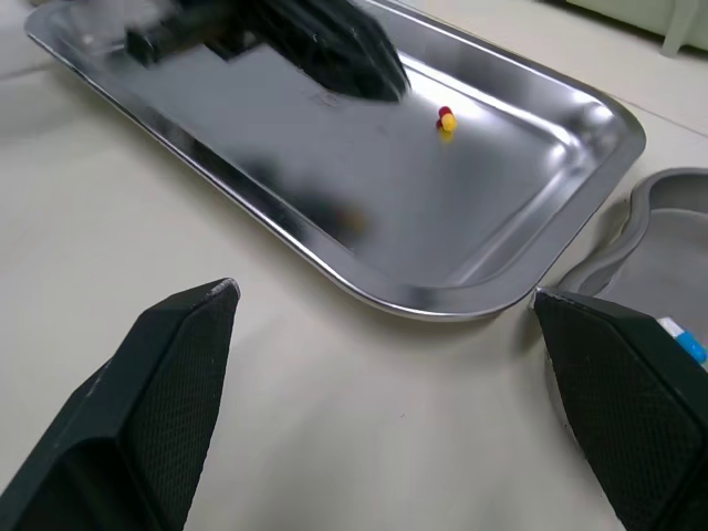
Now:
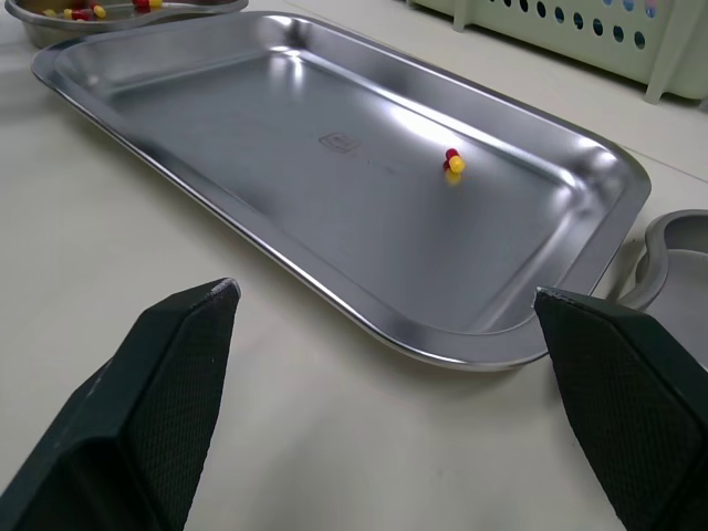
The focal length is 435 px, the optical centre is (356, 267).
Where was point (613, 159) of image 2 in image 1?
[609, 115]
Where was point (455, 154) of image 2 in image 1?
[448, 112]
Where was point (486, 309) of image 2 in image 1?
[464, 264]
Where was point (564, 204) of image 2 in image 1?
[557, 162]
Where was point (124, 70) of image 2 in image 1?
[118, 28]
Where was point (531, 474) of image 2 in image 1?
[491, 416]
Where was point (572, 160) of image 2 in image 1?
[567, 117]
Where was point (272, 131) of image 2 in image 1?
[266, 89]
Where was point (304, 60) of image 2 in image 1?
hidden
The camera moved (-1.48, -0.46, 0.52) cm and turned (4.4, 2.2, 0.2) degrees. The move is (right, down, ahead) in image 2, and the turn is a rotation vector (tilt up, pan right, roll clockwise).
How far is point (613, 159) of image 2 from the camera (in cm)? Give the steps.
Match in image 1: (609, 115)
Lens distortion: small
Without the rotation = (609, 115) rotated by (-4.4, -2.2, -0.2) degrees = (581, 153)
Parallax in x = 581 - 613 = -32 px
Pixels from centre = 581 - 356 = 225 px
Depth = (focal length * move right - pixels from centre * move ahead) / parallax = (435 * (-1.48) - 225 * 0.52) / (-32) = (-643.8 - 117) / (-32) = -760.8 / (-32) = 23.8 cm
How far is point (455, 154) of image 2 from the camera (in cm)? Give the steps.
Match in image 1: (448, 112)
Lens distortion: small
Without the rotation = (448, 112) rotated by (-4.4, -2.2, -0.2) degrees = (428, 149)
Parallax in x = 428 - 455 = -27 px
Pixels from centre = 428 - 356 = 72 px
Depth = (focal length * move right - pixels from centre * move ahead) / parallax = (435 * (-1.48) - 72 * 0.52) / (-27) = (-643.8 - 37.44) / (-27) = -681.24 / (-27) = 25.2 cm
